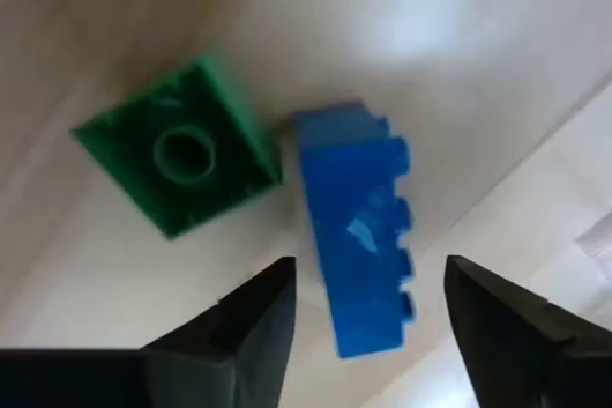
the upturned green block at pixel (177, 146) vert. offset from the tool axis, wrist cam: 4.0cm up
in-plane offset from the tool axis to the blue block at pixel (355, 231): 0.6cm to the left, 2.4cm up
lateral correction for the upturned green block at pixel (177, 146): left
